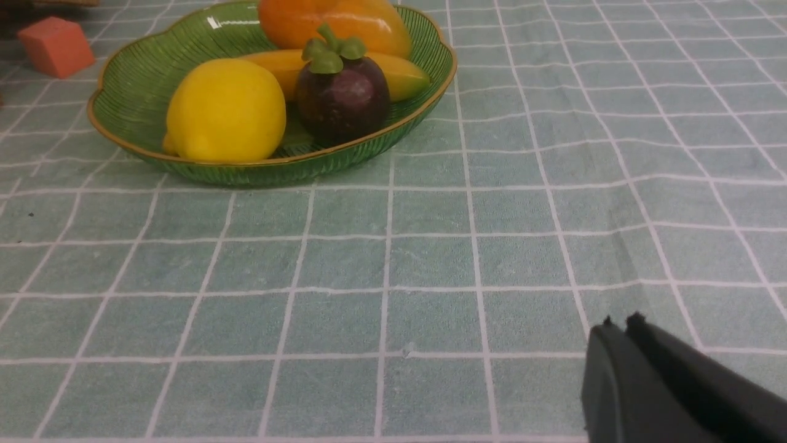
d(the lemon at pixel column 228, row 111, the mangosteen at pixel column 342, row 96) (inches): 3
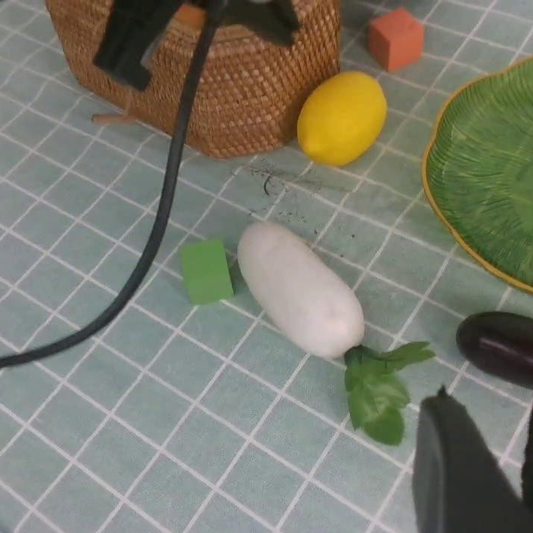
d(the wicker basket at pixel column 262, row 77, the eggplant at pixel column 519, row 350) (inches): 11
